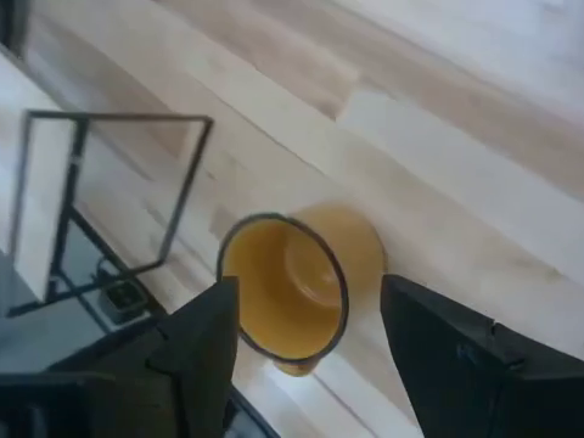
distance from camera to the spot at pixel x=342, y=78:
32.8 centimetres
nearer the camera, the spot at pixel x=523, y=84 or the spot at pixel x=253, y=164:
the spot at pixel x=523, y=84
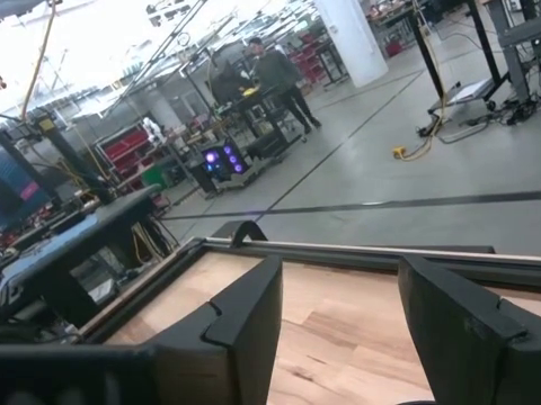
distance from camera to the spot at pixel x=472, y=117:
287.0 centimetres
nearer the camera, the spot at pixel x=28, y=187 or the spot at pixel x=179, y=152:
the spot at pixel x=28, y=187
